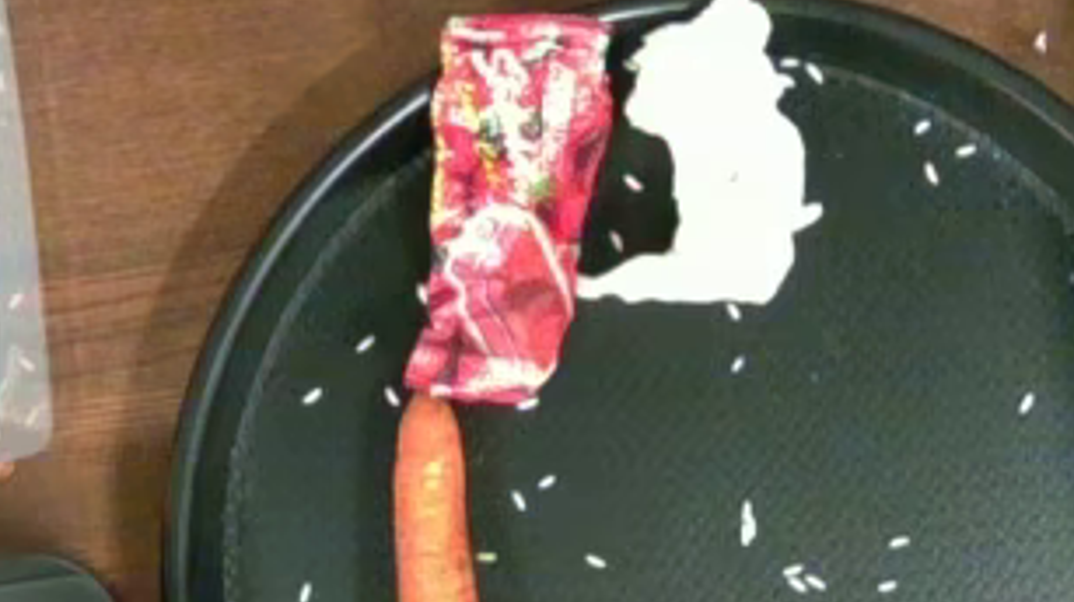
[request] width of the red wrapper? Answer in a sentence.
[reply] The physical width of the red wrapper comes out to 1.8 inches.
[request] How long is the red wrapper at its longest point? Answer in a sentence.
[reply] At full length, the red wrapper measures close to 4.6 inches.
